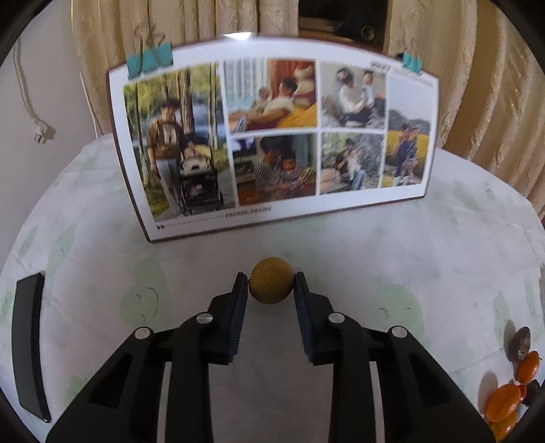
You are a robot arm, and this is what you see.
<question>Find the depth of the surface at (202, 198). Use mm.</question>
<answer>The camera is 147 millimeters from the surface at (202, 198).</answer>
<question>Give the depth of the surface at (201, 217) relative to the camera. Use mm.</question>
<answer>Estimated at 155 millimeters.</answer>
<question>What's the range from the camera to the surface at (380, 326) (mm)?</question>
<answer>The camera is 115 millimeters from the surface at (380, 326).</answer>
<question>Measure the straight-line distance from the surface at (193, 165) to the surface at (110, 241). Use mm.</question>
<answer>I get 116 millimeters.</answer>
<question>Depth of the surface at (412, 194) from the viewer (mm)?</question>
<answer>190 millimeters.</answer>
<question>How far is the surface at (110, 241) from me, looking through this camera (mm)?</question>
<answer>I'd estimate 155 millimeters.</answer>
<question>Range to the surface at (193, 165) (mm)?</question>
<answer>Estimated at 133 millimeters.</answer>
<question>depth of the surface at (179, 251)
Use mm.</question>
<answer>The surface at (179, 251) sits about 153 millimeters away.</answer>
